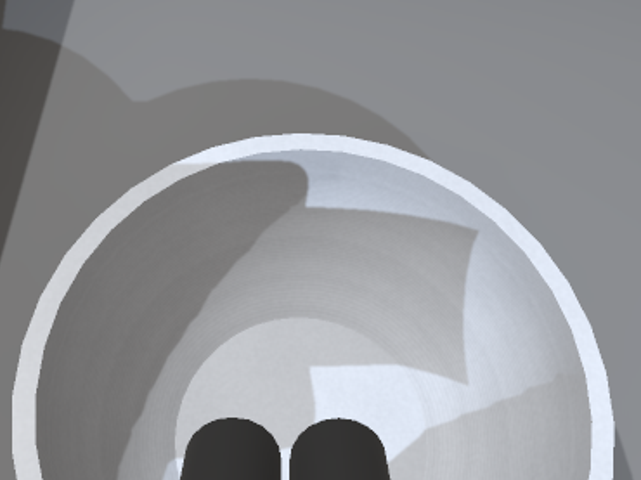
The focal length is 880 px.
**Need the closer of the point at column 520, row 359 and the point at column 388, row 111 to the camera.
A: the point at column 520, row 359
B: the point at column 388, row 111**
A

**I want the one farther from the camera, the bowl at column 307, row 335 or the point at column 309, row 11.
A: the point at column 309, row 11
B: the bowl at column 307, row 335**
A

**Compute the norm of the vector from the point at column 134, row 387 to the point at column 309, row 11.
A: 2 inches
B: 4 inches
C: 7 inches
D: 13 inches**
B

